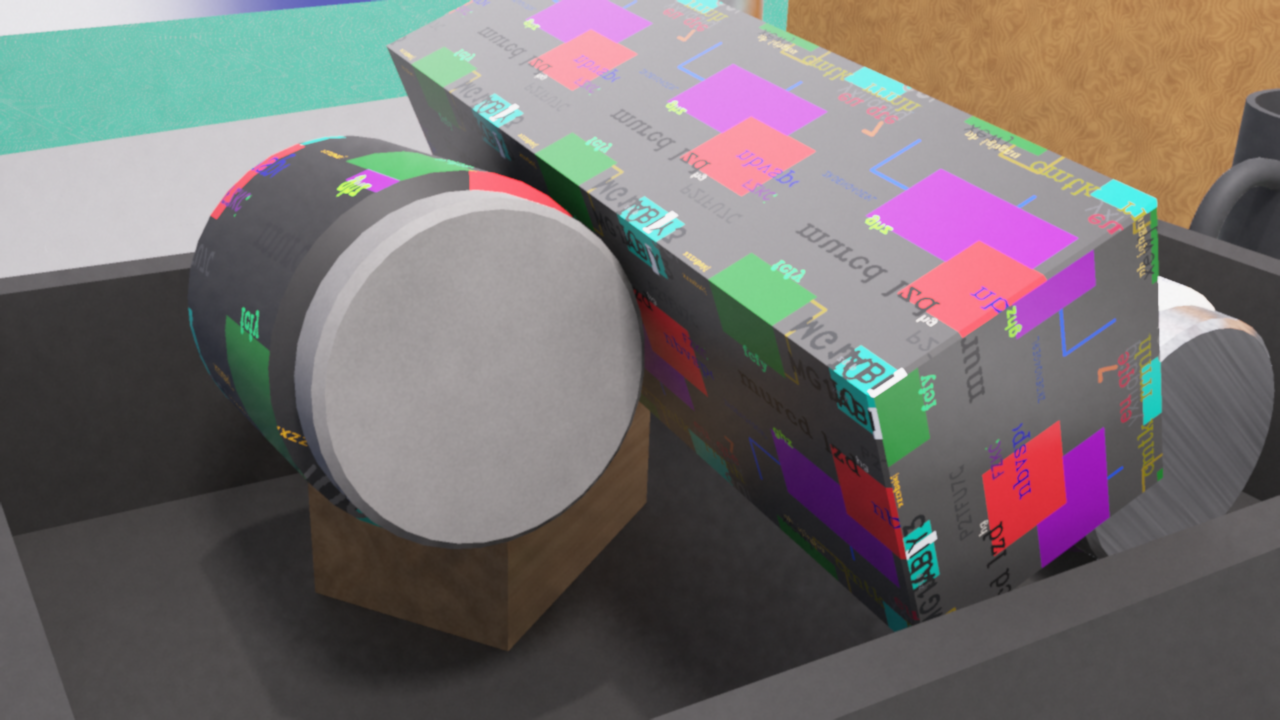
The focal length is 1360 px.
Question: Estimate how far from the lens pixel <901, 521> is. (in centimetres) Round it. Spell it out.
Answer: twenty-four centimetres

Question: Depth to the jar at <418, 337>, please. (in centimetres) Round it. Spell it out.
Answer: twenty-seven centimetres

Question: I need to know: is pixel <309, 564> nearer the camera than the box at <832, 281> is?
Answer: nope

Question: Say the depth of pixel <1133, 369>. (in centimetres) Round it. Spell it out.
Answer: twenty-six centimetres

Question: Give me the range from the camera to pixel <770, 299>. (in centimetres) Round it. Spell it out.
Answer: twenty-four centimetres

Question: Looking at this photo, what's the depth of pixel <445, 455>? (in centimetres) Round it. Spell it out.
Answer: twenty-seven centimetres

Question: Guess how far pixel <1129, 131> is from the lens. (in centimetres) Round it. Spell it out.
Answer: ninety-eight centimetres

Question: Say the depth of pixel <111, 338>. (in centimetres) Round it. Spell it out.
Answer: thirty-eight centimetres

